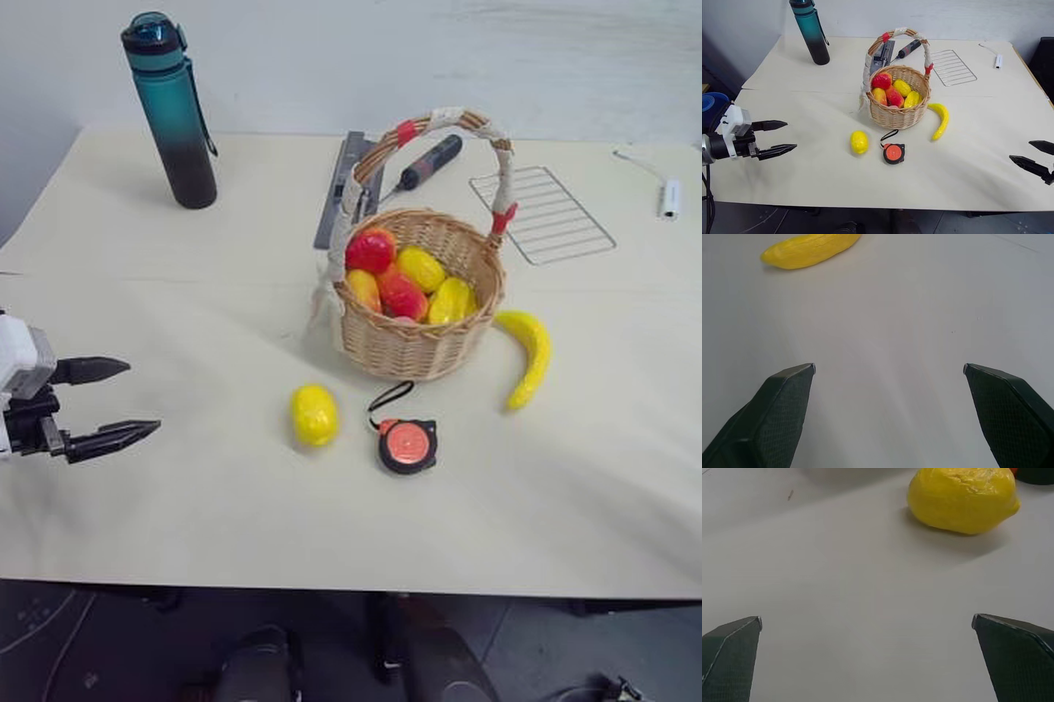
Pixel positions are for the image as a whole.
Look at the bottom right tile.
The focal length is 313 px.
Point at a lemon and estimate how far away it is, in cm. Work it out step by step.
Location: (962, 493)
Edges: (910, 484), (1019, 504)
Size in the image = √((1019 - 910)² + (504 - 484)²) = 111 px
Real size ≈ 7.7 cm
Distance from the camera = focal length · real size / size in the image = 313 · 7.7 / 111 = 21.7 cm
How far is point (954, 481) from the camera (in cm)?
21.1
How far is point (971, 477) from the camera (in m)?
0.21
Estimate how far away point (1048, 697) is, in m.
0.07
